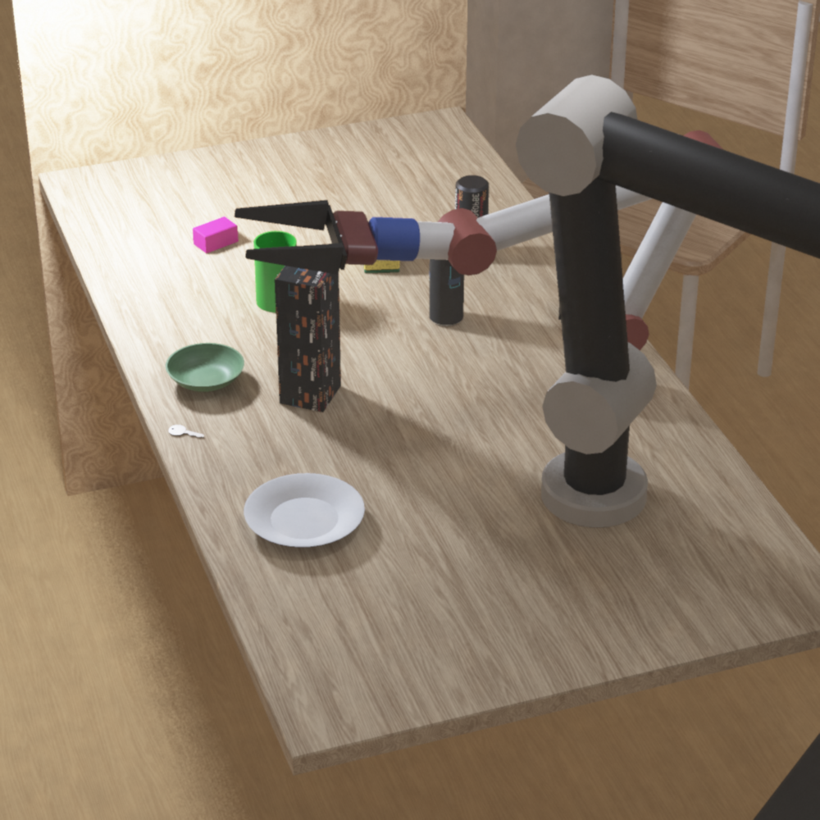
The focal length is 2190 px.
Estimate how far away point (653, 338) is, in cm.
458.5
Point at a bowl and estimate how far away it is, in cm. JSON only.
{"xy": [205, 366], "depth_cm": 324.7}
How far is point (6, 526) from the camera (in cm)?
405.5
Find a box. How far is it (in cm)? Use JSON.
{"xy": [307, 337], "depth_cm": 309.0}
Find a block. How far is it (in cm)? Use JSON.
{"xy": [215, 234], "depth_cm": 351.3}
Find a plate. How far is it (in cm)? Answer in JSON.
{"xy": [304, 509], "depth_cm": 296.1}
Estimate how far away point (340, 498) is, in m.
2.970
